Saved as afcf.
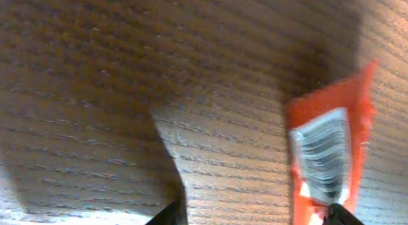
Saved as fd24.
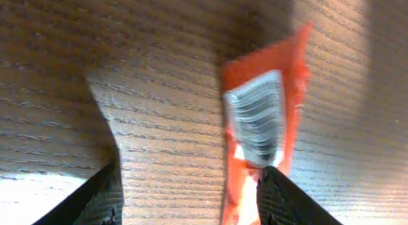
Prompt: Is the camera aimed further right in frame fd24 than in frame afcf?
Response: yes

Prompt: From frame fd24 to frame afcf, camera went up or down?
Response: up

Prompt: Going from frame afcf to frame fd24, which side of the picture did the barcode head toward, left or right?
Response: left

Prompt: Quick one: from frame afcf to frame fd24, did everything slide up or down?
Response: up

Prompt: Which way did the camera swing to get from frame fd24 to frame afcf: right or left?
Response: left

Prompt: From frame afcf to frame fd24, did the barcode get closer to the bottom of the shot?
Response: no

